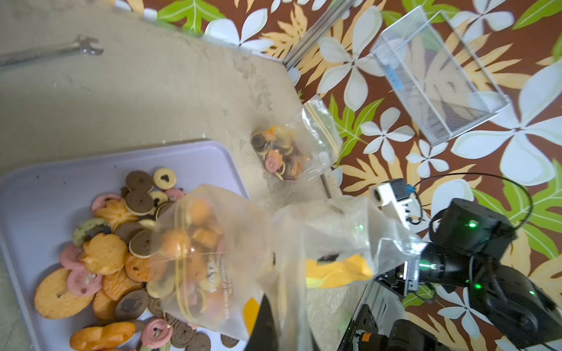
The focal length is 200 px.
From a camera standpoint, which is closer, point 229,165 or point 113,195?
point 113,195

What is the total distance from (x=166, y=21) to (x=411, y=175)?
72.1 centimetres

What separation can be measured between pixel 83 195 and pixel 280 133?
318 mm

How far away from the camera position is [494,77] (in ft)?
1.43

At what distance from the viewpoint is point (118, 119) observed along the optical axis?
0.28 metres

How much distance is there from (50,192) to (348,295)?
57.2cm

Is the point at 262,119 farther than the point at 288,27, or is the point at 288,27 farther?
the point at 288,27

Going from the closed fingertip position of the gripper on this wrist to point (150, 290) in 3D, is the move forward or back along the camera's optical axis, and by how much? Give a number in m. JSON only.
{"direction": "forward", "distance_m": 0.122}

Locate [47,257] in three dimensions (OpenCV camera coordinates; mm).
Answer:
(-224, 76, 190)

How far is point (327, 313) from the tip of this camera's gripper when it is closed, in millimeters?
414

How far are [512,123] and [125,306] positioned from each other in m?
0.75

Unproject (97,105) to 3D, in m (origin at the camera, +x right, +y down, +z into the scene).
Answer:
(-0.248, -0.087, 0.268)

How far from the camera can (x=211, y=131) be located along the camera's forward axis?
38.3cm

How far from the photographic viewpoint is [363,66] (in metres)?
0.60

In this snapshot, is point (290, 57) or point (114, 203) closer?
point (114, 203)

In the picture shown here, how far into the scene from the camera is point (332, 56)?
25.92 inches

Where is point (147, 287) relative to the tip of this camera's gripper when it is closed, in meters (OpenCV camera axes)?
(-0.146, 0.068, 0.123)

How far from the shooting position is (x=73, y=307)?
0.606ft

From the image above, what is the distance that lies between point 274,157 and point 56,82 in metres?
0.33

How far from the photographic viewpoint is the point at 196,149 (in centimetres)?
34.3

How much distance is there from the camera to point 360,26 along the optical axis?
1.936ft

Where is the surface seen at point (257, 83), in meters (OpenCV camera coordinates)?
(-0.060, -0.233, 0.545)

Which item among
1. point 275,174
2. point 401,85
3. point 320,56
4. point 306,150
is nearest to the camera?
point 306,150

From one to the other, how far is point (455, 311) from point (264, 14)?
0.94 meters

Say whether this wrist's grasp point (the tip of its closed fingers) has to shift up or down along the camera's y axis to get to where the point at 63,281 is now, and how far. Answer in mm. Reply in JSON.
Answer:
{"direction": "down", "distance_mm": 45}

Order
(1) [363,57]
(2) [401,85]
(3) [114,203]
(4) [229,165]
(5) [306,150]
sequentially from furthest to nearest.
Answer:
1. (1) [363,57]
2. (2) [401,85]
3. (5) [306,150]
4. (4) [229,165]
5. (3) [114,203]

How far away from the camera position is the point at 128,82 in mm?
306
